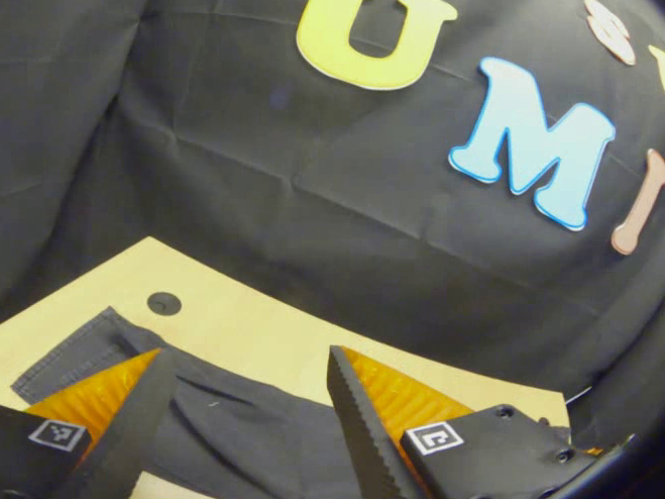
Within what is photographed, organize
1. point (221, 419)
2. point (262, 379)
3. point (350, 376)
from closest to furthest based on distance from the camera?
point (350, 376), point (221, 419), point (262, 379)

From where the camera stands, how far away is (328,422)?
42.4 cm

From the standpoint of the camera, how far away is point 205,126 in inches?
31.13

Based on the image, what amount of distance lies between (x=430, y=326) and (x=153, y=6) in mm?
1408

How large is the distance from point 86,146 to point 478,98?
1.236 meters

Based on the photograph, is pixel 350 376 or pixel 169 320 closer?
pixel 350 376

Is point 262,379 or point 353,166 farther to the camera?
point 353,166

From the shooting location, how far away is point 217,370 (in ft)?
1.415

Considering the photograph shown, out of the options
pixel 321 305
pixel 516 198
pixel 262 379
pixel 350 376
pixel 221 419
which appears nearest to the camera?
pixel 350 376

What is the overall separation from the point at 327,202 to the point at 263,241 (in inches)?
8.31

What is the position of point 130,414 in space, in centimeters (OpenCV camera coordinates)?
(-6.3, 6.7, 8.1)

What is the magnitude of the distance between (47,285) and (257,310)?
1049 mm

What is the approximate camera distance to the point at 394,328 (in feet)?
2.745

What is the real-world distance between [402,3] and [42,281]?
1.605m

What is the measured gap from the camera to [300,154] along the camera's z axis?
75.4 cm

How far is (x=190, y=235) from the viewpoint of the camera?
0.905 m

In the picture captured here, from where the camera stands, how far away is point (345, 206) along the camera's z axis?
0.765 m

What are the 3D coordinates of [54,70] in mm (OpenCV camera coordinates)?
(-759, -584, 522)

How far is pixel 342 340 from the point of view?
0.634 metres

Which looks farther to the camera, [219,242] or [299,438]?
[219,242]

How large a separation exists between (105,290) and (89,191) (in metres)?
0.826

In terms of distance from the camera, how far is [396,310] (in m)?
0.817

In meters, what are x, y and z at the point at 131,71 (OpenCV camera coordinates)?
(-0.642, -0.686, 0.771)
